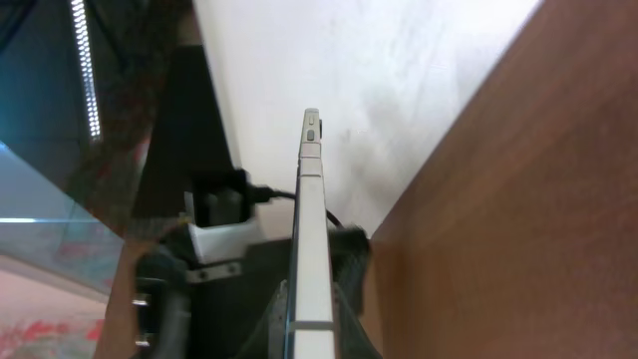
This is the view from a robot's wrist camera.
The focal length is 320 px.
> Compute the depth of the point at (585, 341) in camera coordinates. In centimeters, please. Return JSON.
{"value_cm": 29.5}
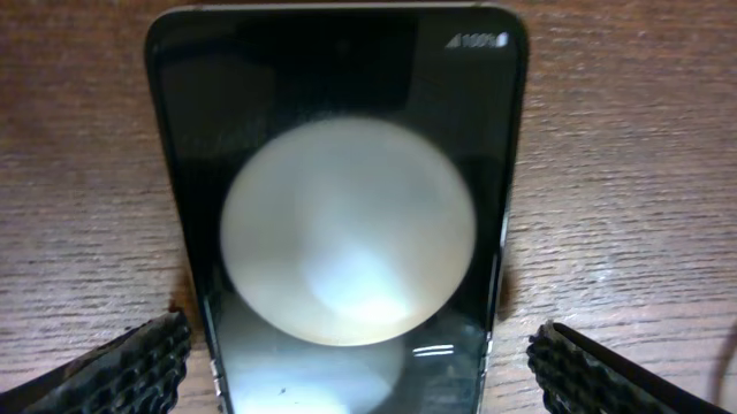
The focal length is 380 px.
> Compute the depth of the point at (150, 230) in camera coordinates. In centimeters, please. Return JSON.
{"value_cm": 8.7}
